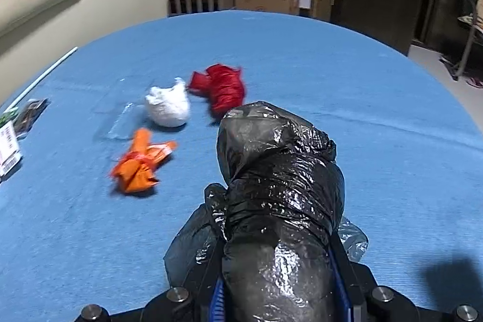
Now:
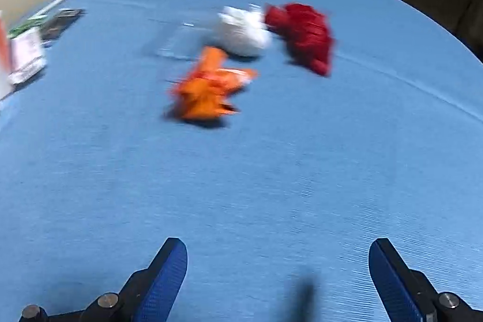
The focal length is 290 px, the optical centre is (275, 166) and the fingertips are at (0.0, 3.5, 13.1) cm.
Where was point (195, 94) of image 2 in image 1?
[128, 174]
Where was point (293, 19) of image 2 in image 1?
[213, 82]
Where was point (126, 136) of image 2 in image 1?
[86, 211]
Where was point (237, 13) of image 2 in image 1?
[159, 93]
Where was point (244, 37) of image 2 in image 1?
[166, 113]
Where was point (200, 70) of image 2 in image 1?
[132, 152]
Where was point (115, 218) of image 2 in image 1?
[84, 275]
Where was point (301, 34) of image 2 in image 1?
[218, 97]
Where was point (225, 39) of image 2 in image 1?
[153, 116]
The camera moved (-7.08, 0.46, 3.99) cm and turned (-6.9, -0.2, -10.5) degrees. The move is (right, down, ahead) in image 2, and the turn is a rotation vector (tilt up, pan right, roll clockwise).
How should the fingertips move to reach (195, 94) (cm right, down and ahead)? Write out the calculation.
Match in image 1: (128, 174)
Lens distortion: too large to triangulate
Depth by eye: about 19.9 cm
Right of the camera: about -5.8 cm
Down from the camera: about -5.1 cm
Offset = (right, down, depth) - fingertips = (-5.8, -5.1, 19.9) - (0.0, 3.5, 13.1) = (-5.8, -8.6, 6.8) cm
Is that point where the fingertips would close? no
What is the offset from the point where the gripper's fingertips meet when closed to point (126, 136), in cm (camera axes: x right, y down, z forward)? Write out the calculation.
Match in image 1: (86, 211)
Lens distortion: too large to triangulate
Depth by eye: about 19.5 cm
Right of the camera: about -11.1 cm
Down from the camera: about -2.2 cm
Offset = (right, down, depth) - fingertips = (-11.1, -2.2, 19.5) - (0.0, 3.5, 13.1) = (-11.1, -5.7, 6.4) cm
Is that point where the fingertips would close? no
